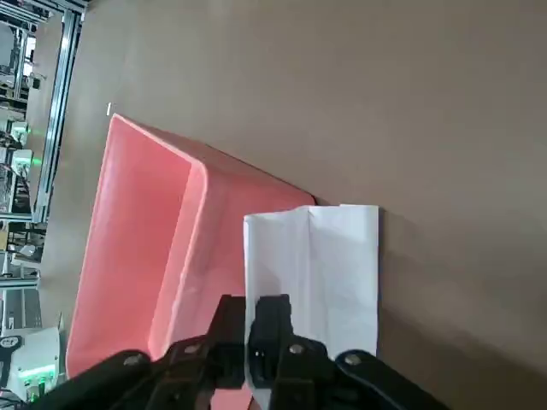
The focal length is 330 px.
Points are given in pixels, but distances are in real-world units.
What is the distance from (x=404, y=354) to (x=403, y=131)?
0.137 metres

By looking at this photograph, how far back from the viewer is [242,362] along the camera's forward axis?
11.5 cm

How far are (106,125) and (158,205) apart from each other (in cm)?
51.1

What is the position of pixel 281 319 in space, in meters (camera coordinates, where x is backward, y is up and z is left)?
(-0.131, -0.044, -0.002)

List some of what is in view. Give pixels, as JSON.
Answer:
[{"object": "tissue", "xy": [330, 269]}]

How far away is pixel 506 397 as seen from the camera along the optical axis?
6.16 inches

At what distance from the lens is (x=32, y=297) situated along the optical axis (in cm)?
351.8

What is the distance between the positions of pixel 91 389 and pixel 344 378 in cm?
6.7

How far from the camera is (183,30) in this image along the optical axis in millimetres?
498

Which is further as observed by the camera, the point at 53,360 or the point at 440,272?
the point at 53,360

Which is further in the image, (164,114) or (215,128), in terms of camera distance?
(164,114)

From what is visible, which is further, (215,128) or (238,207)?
(215,128)

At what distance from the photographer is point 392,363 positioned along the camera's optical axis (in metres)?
0.200

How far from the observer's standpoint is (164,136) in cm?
27.8

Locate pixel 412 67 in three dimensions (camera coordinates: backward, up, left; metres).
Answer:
(-0.209, 0.090, -0.087)

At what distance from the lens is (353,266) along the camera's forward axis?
0.696ft

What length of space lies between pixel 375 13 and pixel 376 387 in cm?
24.4

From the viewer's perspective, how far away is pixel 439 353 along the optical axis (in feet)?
0.593
